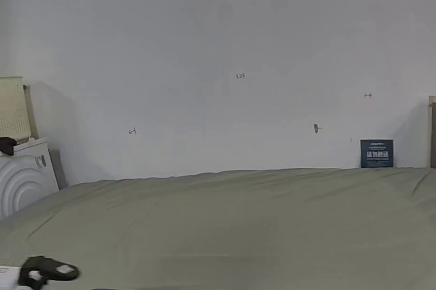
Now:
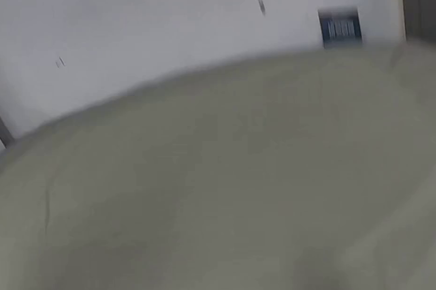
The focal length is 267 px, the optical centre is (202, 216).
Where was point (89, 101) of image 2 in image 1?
[148, 174]
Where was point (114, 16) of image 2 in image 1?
[191, 107]
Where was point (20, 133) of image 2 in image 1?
[76, 182]
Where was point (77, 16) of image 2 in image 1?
[160, 96]
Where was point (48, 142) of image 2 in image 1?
[111, 199]
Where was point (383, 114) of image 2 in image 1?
[404, 232]
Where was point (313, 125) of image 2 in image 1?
[351, 236]
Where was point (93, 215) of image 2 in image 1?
[172, 271]
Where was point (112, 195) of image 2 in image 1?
[189, 259]
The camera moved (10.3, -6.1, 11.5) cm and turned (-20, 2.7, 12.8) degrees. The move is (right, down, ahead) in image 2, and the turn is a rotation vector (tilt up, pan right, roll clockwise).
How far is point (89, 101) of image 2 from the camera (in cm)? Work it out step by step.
Same point in image 1: (148, 174)
Lens distortion: too large to triangulate
Depth: about 121.8 cm
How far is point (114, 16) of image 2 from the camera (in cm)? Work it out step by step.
Same point in image 1: (191, 107)
Lens distortion: too large to triangulate
Depth: about 90.4 cm
